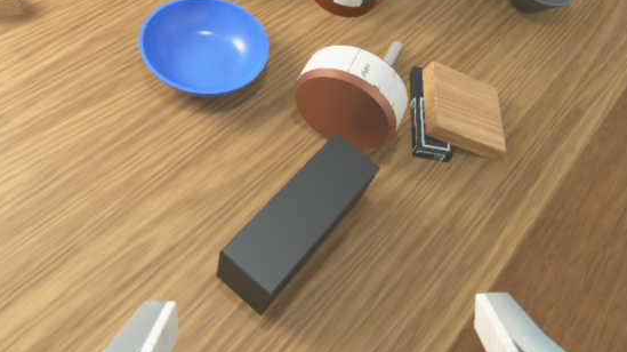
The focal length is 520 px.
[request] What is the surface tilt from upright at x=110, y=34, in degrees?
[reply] 90
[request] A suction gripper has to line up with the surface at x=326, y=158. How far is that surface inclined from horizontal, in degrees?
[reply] 0
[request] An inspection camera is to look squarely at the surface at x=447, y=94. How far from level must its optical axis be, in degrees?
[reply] 74
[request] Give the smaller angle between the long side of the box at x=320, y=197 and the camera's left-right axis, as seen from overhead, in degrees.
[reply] 51
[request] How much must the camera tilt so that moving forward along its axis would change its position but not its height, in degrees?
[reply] 61
